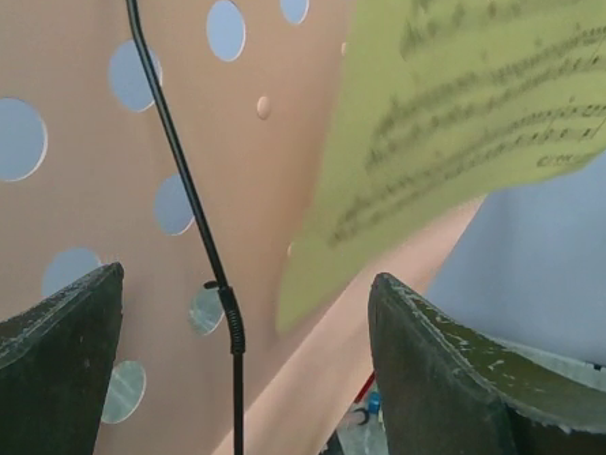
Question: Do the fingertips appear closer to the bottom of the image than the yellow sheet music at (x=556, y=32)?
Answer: Yes.

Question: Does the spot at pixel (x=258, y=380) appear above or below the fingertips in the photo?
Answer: Below.

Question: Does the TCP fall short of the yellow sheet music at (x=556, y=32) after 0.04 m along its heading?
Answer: Yes.

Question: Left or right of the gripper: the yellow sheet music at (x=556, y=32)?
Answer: Right!

